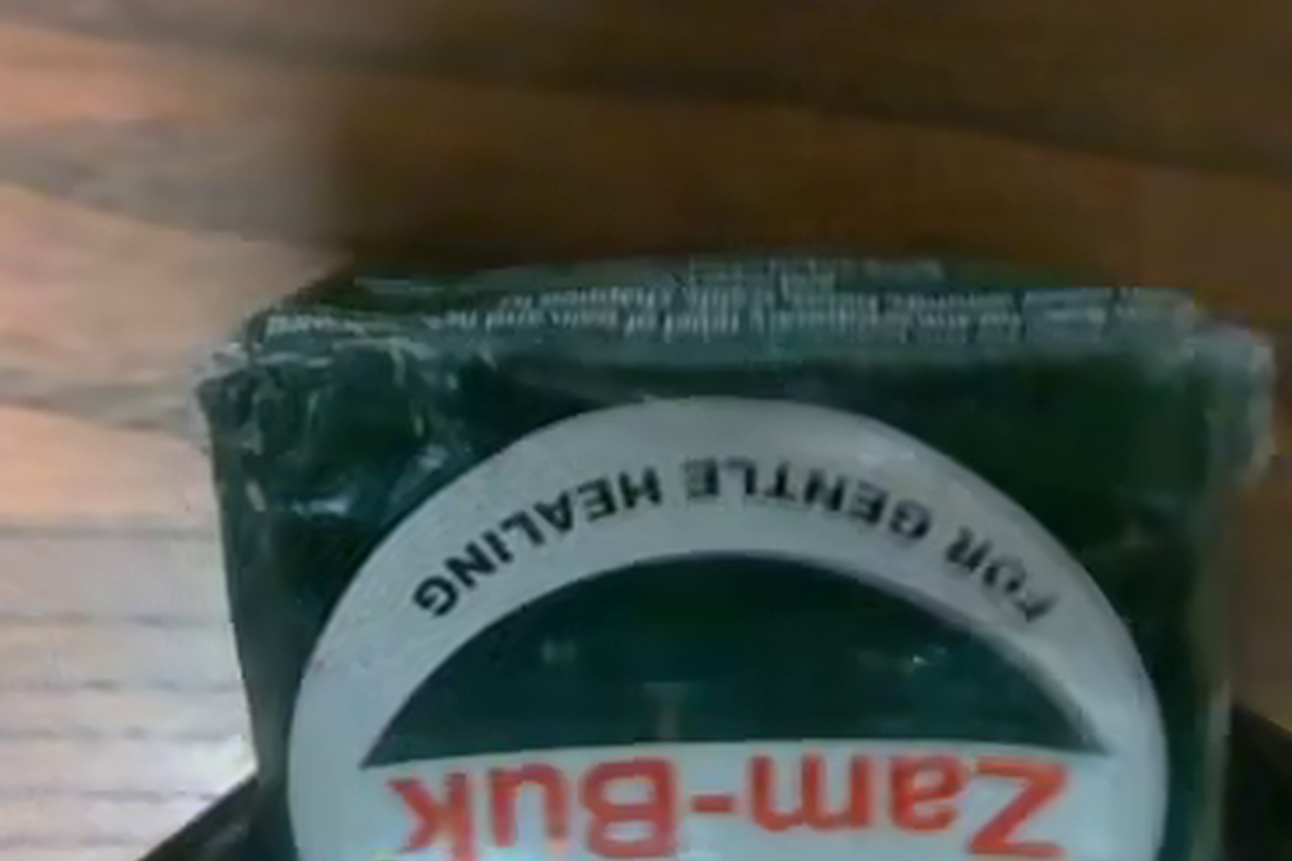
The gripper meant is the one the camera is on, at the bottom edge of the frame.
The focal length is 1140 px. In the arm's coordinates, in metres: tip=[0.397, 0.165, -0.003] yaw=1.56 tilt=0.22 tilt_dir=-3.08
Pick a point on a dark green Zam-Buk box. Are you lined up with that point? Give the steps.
Dark green Zam-Buk box: at (730, 537)
Going straight down, the gripper lands at: (733, 824)
Error right in the picture: about 0.000 m
Error up in the picture: about 0.032 m
Picture right, in the arm's axes = (cos(yaw), sin(yaw)) = (cos(1.56), sin(1.56)) = (0.011, 1.000)
Picture up, in the arm's axes = (-sin(yaw), cos(yaw)) = (-1.000, 0.011)
Move = error right * picture right + error up * picture up = 0.000 * (0.011, 1.000) + 0.032 * (-1.000, 0.011) = (-0.032, 0.000) m
Target = tip + move = (0.397, 0.165) + (-0.032, 0.000) = (0.365, 0.165) m
Distance to move = sqrt((-0.032)^2 + 0.000^2) = 0.032 m
Lined up (within 0.02 m)? 0.032 >= 0.02, so no
